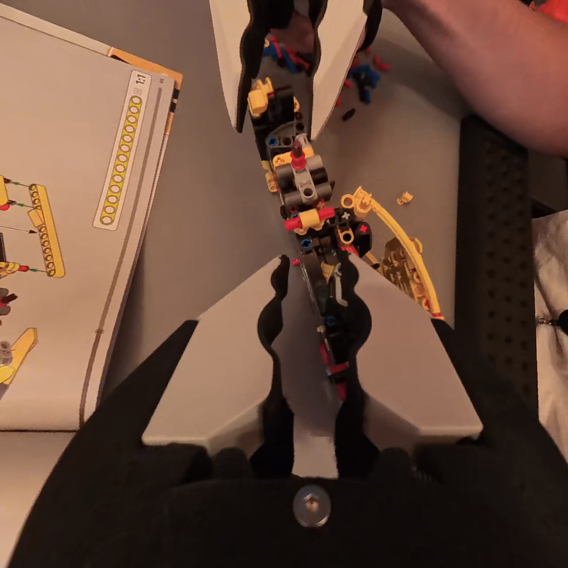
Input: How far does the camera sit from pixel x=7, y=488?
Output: Roughly 15.9 cm.
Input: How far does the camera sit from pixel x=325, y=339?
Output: Roughly 16.1 cm.
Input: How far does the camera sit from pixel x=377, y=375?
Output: Roughly 7.4 cm.
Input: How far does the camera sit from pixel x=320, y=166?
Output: Roughly 16.4 cm.
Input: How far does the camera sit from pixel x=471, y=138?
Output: Roughly 34.1 cm.
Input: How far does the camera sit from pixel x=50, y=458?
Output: Roughly 17.0 cm.
